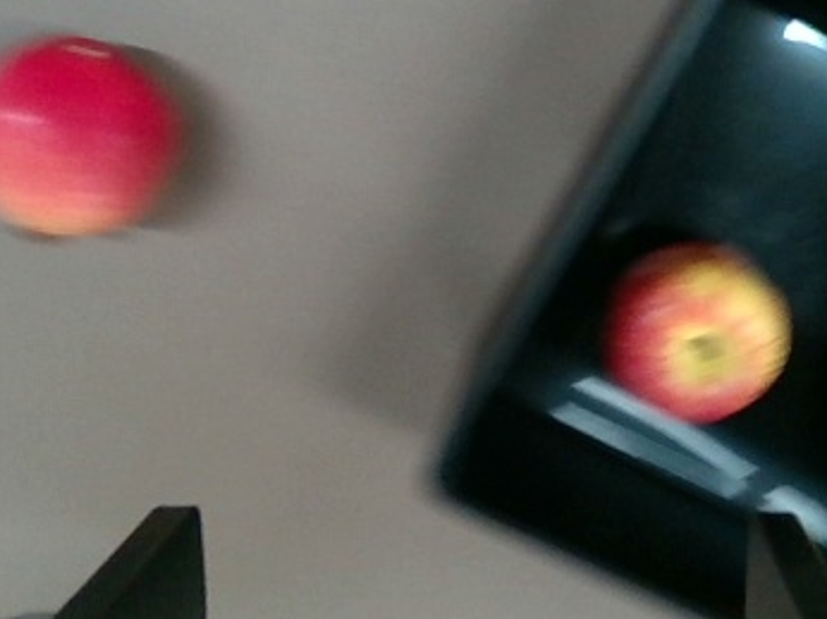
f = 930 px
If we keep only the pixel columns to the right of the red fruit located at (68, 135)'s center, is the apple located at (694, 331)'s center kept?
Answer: yes
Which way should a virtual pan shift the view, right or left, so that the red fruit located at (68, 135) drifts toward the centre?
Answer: left
